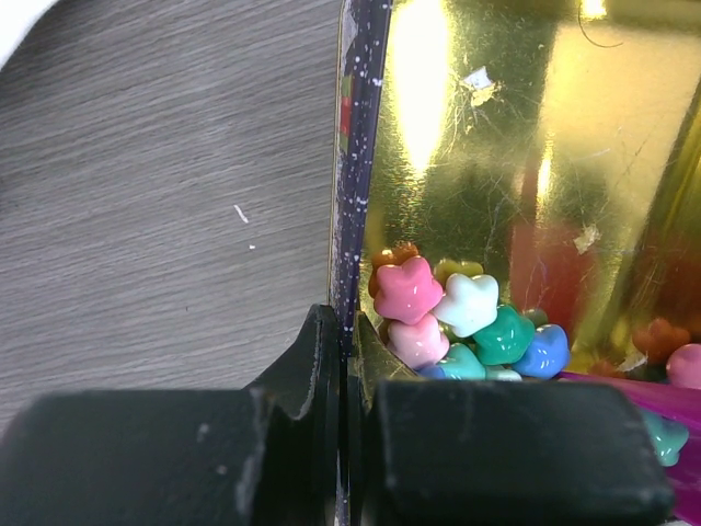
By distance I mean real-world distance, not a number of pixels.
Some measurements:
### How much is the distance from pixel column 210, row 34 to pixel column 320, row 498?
21.4 cm.

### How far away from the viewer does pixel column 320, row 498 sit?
7.4 cm.

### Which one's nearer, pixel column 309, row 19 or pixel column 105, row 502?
Pixel column 105, row 502.

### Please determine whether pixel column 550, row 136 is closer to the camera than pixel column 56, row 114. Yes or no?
Yes.

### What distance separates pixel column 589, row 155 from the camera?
18.7 cm.

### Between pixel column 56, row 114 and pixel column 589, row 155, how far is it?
26.2 cm.

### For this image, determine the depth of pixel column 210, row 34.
20.9 cm.

